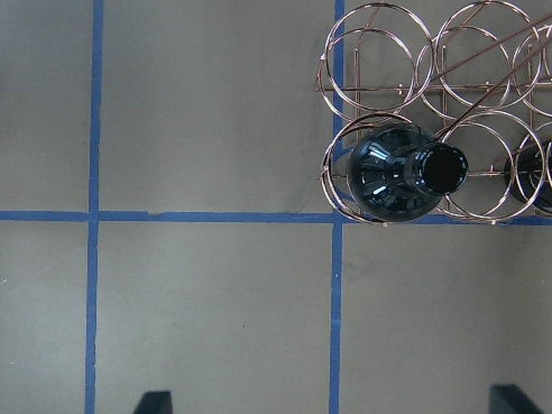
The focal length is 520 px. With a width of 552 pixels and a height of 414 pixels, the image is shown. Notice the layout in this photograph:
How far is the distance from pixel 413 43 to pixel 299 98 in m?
0.129

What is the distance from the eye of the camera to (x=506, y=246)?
516mm

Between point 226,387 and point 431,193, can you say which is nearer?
point 431,193

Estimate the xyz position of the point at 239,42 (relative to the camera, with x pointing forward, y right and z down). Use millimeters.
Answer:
(523, -37, -166)

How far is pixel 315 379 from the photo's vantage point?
52.1 cm

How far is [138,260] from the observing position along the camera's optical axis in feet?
1.724

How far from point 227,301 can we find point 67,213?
7.18 inches

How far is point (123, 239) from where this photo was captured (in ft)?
1.725

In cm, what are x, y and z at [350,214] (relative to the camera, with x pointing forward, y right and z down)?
(49.8, 7.2, 0.8)

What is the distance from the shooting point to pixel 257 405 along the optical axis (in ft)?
1.715

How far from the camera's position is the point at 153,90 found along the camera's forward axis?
525 millimetres

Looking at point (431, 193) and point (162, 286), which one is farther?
point (162, 286)

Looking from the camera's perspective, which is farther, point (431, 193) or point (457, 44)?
point (457, 44)

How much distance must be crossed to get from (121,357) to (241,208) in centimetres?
19.2

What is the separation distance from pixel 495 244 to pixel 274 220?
22.4 cm

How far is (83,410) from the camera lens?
1.727ft

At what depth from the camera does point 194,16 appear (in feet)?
1.719

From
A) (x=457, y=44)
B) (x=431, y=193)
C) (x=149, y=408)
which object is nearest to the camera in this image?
(x=149, y=408)

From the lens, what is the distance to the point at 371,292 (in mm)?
520

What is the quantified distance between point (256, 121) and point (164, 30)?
13.0 centimetres

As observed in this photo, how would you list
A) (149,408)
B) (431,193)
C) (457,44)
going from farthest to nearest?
(457,44) → (431,193) → (149,408)

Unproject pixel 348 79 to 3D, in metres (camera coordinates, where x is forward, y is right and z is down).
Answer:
(0.521, 0.073, -0.129)

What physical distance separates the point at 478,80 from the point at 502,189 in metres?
0.113
